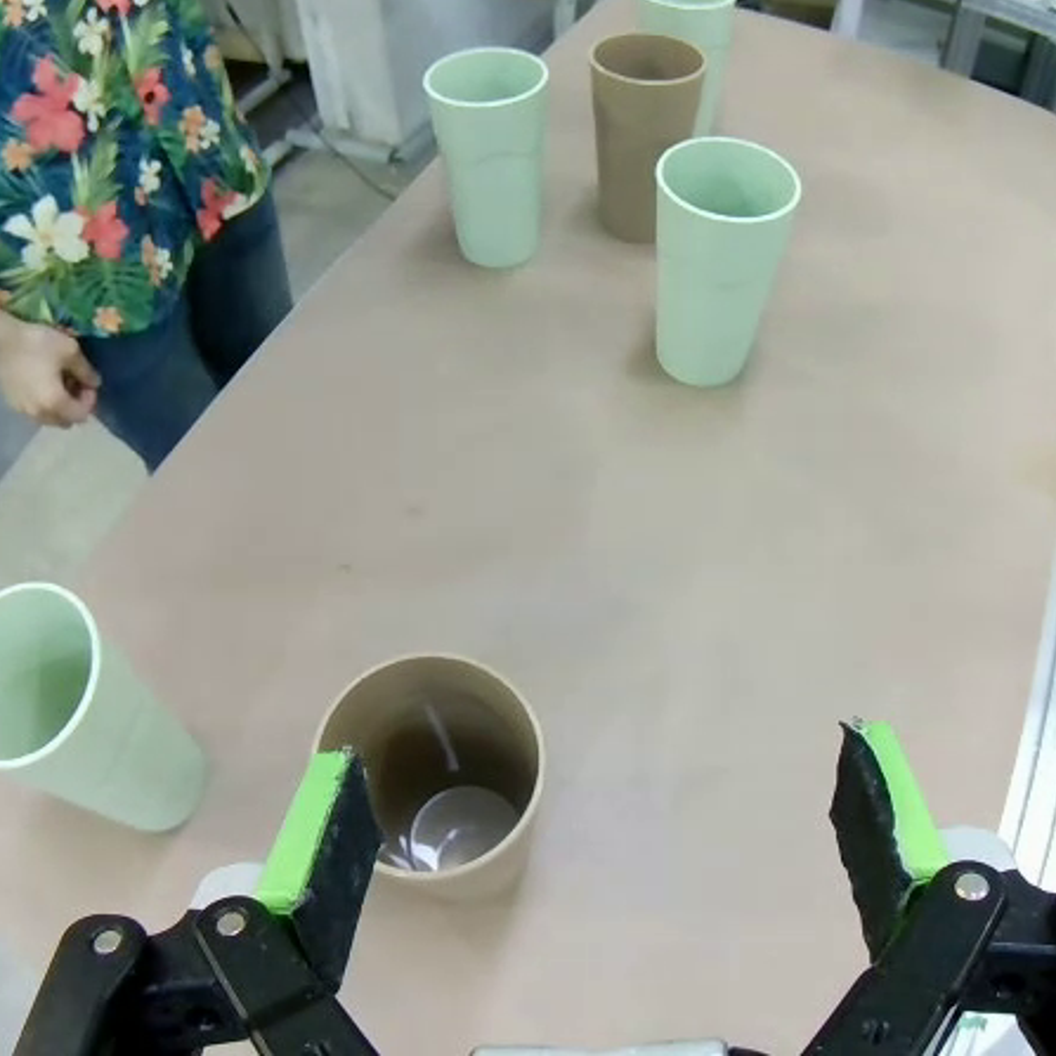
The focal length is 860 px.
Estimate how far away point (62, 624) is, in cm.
36.3
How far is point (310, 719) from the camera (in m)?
0.47
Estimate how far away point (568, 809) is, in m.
0.44
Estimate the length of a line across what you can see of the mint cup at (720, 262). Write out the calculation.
Actual size ~ 7.8 cm
Edge pixels: (657, 262), (780, 262)
Size in the image = 780 - 657 = 123 px
